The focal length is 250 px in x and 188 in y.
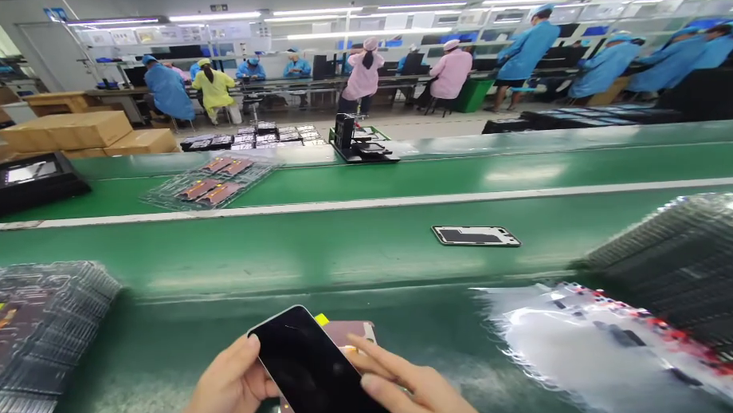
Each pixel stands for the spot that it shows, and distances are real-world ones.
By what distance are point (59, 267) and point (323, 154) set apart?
93.4 cm

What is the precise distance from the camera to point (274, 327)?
34.6cm

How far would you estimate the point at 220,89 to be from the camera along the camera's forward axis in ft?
9.53

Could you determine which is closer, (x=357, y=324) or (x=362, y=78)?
(x=357, y=324)

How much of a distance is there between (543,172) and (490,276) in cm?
77.6

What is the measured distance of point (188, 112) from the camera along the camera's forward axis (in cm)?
302.4

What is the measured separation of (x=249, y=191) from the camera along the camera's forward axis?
714 mm

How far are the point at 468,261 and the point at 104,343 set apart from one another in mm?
681

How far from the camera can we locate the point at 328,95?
4724mm

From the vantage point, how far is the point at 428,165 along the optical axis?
1.03 meters

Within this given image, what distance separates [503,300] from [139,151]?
84.76 inches

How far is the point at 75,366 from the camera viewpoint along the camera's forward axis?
23.5 centimetres

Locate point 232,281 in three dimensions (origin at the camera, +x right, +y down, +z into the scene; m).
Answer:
(-0.252, 0.194, 0.424)

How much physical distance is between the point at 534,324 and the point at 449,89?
463.3 cm

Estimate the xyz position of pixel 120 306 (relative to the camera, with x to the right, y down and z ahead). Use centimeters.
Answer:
(-42.8, 24.1, 33.0)

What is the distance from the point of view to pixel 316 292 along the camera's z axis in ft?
1.44

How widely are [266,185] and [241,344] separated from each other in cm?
63.4

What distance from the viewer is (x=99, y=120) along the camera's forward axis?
127.7cm

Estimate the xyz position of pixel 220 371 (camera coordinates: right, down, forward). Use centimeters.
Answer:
(-13.4, 21.0, 20.2)
